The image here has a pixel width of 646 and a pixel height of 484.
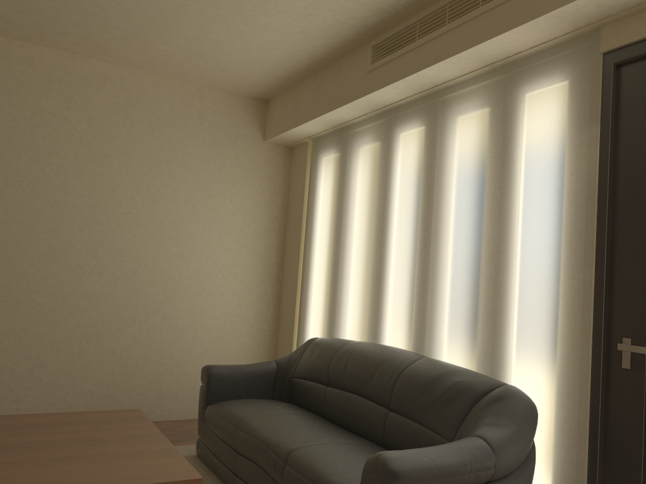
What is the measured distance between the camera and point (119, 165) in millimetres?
4722

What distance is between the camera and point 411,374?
119 inches

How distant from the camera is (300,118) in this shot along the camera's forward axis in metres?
4.73

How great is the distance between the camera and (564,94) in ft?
9.15

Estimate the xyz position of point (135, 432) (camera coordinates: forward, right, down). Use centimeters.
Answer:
(277, -93, 94)

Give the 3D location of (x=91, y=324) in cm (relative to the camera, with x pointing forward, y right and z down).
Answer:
(458, -189, 67)

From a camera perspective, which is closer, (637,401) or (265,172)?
(637,401)

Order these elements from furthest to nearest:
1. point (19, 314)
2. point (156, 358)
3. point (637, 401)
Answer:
point (156, 358) > point (19, 314) > point (637, 401)

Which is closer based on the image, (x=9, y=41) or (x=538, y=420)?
(x=538, y=420)

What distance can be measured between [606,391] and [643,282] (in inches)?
20.0

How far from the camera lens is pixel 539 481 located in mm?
2692

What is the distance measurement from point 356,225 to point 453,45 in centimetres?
162

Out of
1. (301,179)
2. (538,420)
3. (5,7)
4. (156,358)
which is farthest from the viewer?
(301,179)

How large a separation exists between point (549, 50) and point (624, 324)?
4.72ft

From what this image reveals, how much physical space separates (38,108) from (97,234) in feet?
3.58

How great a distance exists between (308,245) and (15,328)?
2425mm

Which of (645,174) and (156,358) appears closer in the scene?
(645,174)

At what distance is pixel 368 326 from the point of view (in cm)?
405

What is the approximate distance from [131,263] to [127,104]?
135 centimetres

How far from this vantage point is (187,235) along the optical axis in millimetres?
4991

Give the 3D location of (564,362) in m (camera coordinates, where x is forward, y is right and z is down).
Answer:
(2.64, 1.14, 0.57)

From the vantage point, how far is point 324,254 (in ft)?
15.5

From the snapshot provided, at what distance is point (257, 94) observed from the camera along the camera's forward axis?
206 inches
